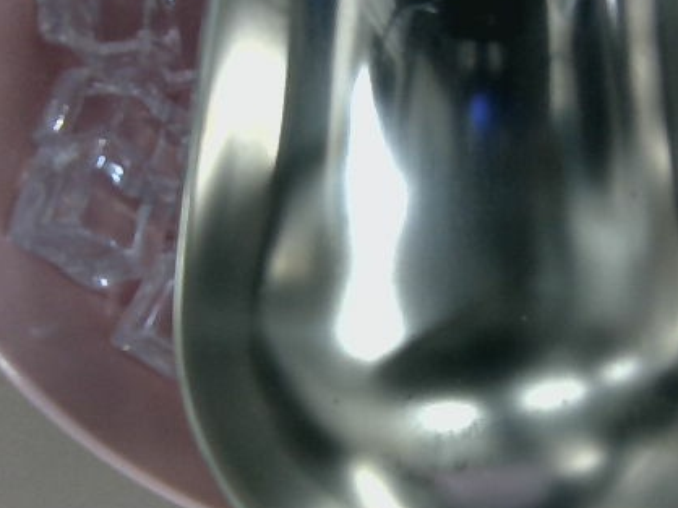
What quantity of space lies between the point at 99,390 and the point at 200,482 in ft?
0.10

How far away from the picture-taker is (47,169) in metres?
0.16

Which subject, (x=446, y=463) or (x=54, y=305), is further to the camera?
(x=54, y=305)

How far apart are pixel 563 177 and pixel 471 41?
0.100 feet

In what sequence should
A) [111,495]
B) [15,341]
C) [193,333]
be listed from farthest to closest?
[111,495], [15,341], [193,333]

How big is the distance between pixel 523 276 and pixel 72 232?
0.301ft

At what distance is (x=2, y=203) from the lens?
0.16 meters

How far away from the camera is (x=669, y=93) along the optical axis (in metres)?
0.13

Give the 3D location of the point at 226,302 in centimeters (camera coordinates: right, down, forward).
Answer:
(-1.9, 0.8, 13.1)

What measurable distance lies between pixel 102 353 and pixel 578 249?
10.3 centimetres

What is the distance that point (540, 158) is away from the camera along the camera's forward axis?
5.41 inches

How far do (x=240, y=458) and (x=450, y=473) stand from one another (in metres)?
0.04

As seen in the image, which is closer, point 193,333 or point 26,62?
point 193,333

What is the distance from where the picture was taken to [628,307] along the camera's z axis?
0.428ft

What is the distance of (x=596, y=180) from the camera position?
0.13 meters

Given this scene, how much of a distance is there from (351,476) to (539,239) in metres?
0.06

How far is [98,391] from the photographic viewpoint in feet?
0.53

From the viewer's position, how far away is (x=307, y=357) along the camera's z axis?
13.7 centimetres

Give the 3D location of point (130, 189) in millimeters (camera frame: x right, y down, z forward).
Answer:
(-44, -14, 165)

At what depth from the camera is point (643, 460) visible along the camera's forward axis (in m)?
0.12

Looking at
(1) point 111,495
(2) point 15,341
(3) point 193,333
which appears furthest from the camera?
(1) point 111,495

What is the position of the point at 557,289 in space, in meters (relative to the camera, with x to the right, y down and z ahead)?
(0.040, 0.007, 0.135)

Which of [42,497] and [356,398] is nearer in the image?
[356,398]
